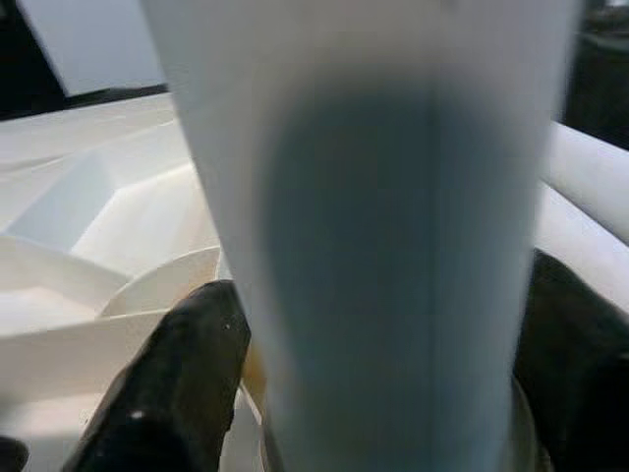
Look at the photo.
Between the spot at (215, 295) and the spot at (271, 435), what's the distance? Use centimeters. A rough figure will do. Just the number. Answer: 3
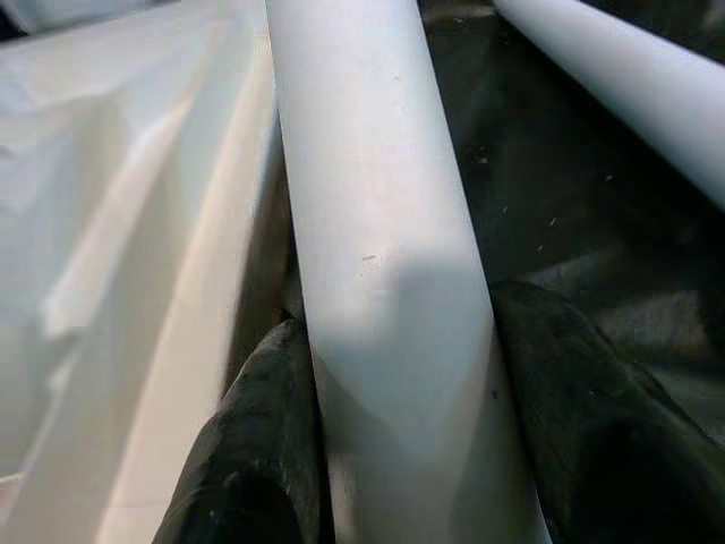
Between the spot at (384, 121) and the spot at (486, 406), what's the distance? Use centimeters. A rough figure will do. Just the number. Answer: 6
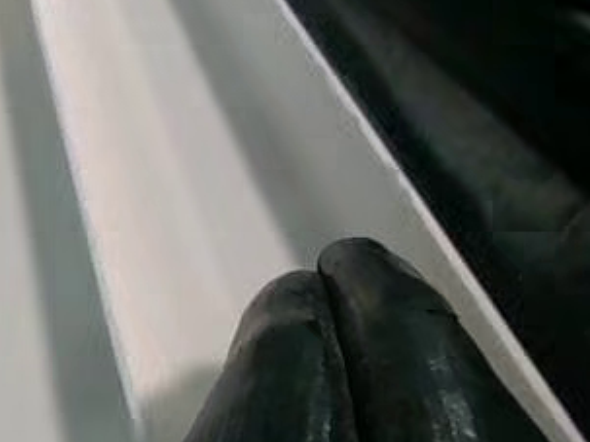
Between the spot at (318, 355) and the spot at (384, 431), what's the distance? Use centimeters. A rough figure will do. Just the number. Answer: 1
